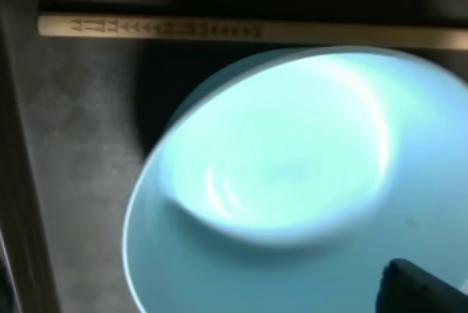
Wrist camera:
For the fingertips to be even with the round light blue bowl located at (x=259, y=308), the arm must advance 2 in.
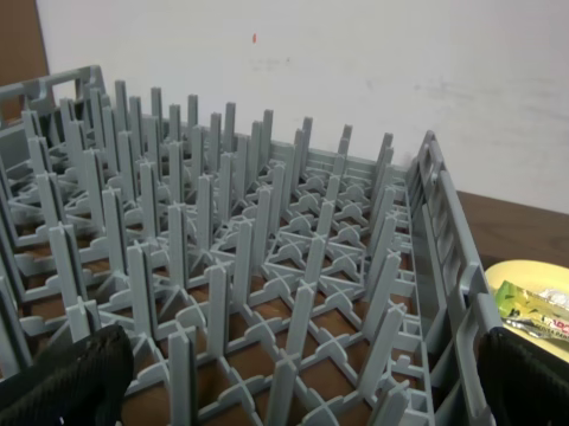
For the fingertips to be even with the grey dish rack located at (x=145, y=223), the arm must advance 10 in.
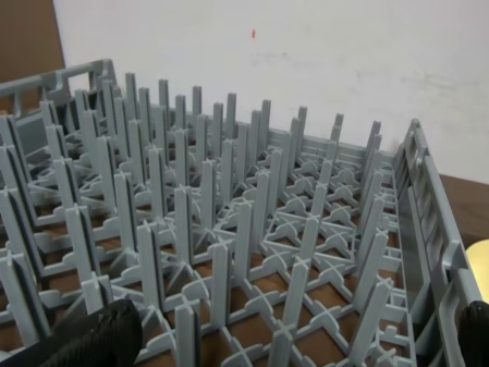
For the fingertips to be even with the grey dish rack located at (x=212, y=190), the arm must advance 10 in.
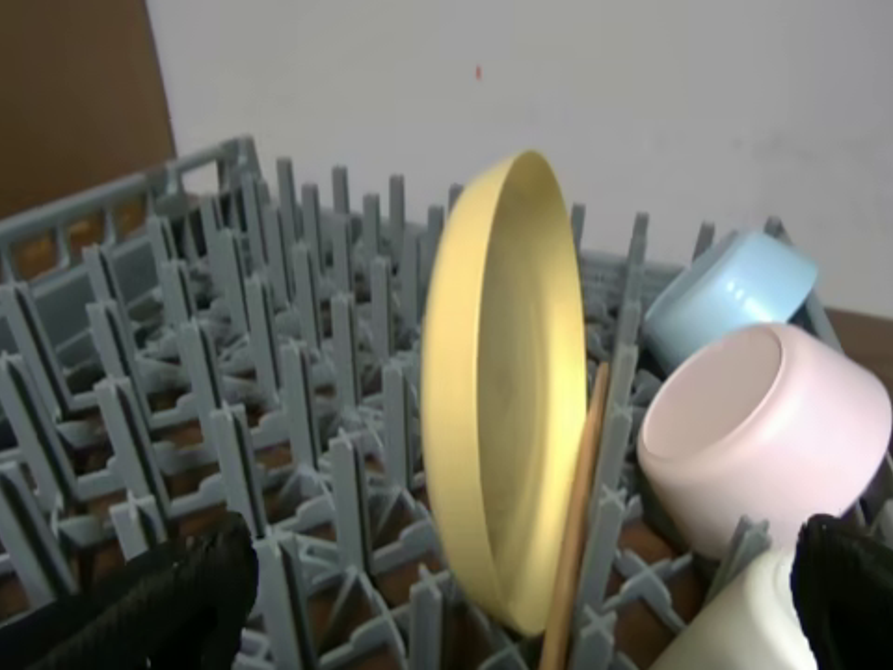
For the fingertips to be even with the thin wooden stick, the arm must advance 4 in.
